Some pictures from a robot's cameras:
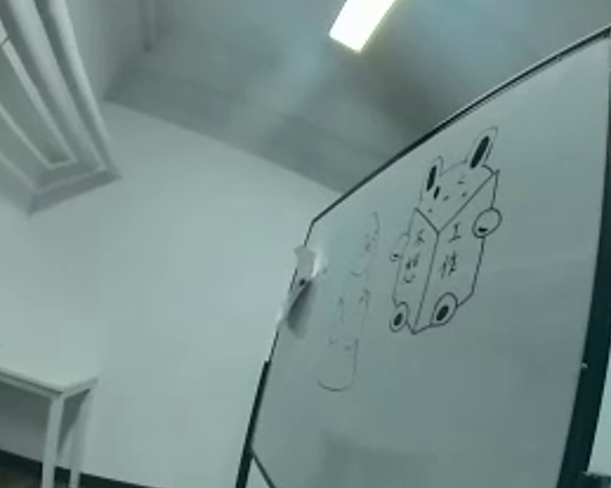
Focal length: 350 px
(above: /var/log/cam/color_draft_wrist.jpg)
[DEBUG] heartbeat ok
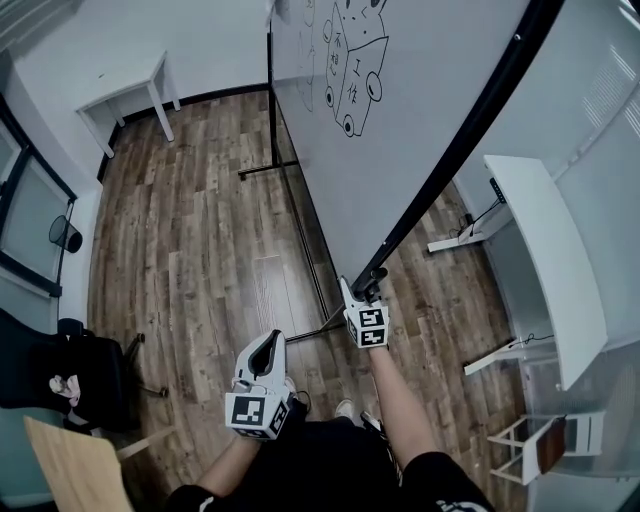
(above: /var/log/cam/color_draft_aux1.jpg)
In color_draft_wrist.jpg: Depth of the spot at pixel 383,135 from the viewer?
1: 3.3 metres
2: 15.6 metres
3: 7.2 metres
1
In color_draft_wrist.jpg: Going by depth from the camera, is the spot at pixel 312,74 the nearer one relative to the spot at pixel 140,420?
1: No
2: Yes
1
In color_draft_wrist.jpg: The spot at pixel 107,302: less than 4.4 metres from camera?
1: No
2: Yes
2
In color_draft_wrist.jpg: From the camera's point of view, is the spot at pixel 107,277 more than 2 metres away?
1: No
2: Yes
2
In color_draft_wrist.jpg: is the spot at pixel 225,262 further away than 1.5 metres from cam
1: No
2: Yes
2
